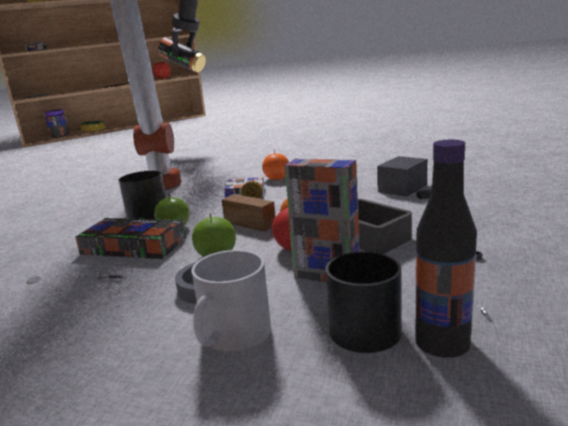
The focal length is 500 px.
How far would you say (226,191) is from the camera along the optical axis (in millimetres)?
1122

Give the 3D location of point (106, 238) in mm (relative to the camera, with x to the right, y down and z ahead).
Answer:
(-315, 45, 875)

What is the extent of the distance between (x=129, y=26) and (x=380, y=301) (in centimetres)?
87.0

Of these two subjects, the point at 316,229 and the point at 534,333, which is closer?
the point at 534,333

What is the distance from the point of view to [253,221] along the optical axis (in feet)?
3.096

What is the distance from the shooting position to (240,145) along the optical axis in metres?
1.655

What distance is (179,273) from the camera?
0.745 meters

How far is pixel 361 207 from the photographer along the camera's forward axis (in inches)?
36.17

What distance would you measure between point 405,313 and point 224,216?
1.506 ft

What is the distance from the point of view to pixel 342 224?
0.689 metres

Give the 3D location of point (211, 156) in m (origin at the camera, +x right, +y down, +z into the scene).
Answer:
(-0.225, -0.173, 1.543)

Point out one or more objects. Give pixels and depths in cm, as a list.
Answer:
- box (132,238): 86.1 cm
- mug (141,193): 98.7 cm
- tray (385,232): 79.8 cm
- block (249,212): 94.2 cm

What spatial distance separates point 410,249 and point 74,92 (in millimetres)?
1731

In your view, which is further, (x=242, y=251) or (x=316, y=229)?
(x=316, y=229)

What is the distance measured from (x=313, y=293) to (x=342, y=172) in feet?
0.574

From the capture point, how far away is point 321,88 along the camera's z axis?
9.399ft

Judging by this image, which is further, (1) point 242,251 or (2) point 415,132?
(2) point 415,132

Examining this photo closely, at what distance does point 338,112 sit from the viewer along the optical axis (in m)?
2.066
